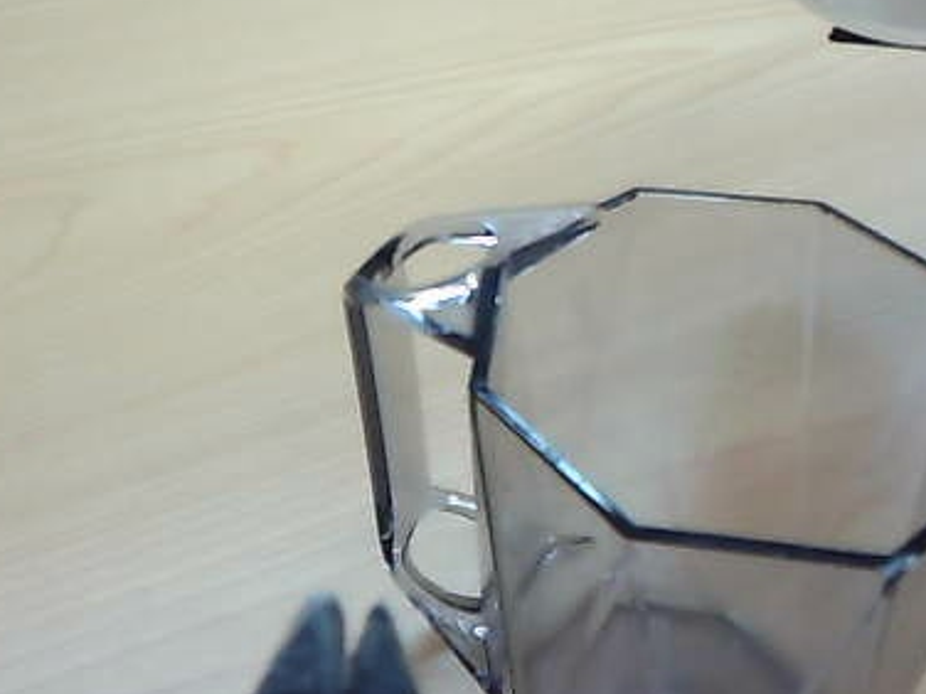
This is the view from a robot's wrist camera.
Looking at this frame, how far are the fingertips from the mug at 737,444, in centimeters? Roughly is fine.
About 14 centimeters.

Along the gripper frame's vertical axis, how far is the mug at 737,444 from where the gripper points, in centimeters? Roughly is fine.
7 centimeters down.

